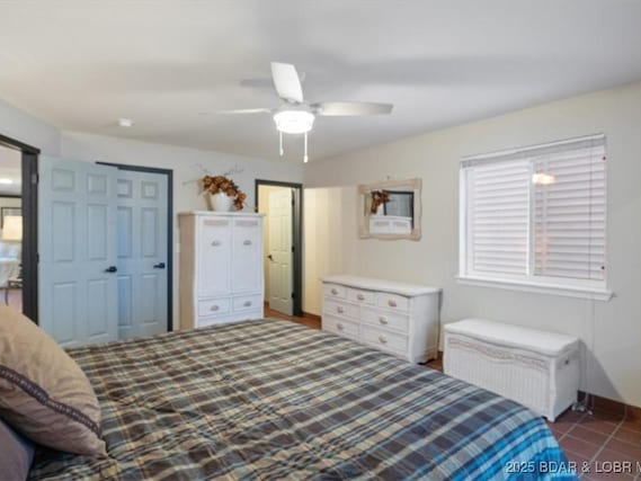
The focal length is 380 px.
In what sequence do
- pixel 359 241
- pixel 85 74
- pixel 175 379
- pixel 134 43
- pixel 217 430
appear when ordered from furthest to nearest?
pixel 359 241 > pixel 85 74 > pixel 134 43 > pixel 175 379 > pixel 217 430

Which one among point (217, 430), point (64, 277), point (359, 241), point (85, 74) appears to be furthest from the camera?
point (359, 241)

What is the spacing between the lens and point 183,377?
161 centimetres

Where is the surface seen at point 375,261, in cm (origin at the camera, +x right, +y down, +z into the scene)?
(64, 25, 447)

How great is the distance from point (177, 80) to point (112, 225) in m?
1.93

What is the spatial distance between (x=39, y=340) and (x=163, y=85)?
76.2 inches

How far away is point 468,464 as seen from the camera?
111 centimetres

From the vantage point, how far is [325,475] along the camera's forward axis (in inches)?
38.8

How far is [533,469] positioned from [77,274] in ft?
12.2

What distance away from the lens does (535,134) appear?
307 centimetres

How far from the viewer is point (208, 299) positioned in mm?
4023

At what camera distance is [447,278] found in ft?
12.2

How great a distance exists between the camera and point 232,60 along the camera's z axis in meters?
2.15

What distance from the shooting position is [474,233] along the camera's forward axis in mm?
3605

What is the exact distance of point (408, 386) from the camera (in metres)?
1.56

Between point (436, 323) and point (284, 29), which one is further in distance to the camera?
point (436, 323)

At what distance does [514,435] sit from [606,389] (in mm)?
2042

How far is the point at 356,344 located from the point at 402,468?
113 centimetres

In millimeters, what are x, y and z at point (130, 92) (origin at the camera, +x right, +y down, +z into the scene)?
(-1366, -1057, 2649)

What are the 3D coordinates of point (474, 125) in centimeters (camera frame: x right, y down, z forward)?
(139, -104, 346)

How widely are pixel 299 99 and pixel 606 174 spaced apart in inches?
89.1

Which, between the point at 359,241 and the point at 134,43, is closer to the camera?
the point at 134,43
